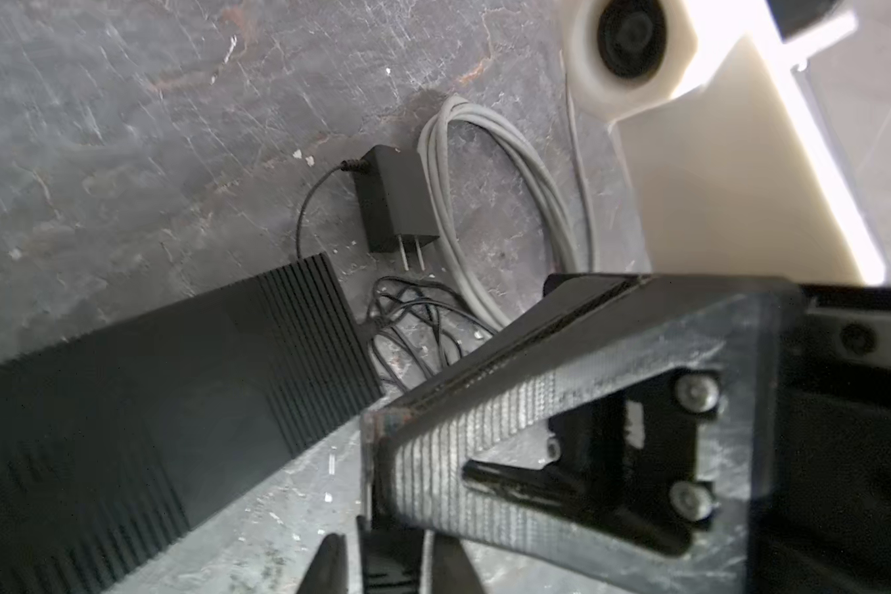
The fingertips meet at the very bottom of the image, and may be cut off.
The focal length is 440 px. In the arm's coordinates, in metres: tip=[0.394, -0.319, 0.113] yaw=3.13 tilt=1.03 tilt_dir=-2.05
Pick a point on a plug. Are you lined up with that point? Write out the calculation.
Plug: at (392, 191)
Spot straight below the gripper: (384, 564)
Error right in the picture ≈ 0.056 m
Error up in the picture ≈ 0.157 m
Picture right, in the arm's axes = (cos(yaw), sin(yaw)) = (cos(3.13), sin(3.13)) = (-1.000, 0.012)
Picture up, in the arm's axes = (-sin(yaw), cos(yaw)) = (-0.012, -1.000)
Move = error right × picture right + error up × picture up = 0.056 × (-1.000, 0.012) + 0.157 × (-0.012, -1.000) = (-0.058, -0.156) m
Target = tip + move = (0.394, -0.319) + (-0.058, -0.156) = (0.336, -0.475) m
Distance to move = √((-0.058)² + (-0.156)²) = 0.166 m
Lined up (within 0.02 m)? 0.166 ≥ 0.02, so no
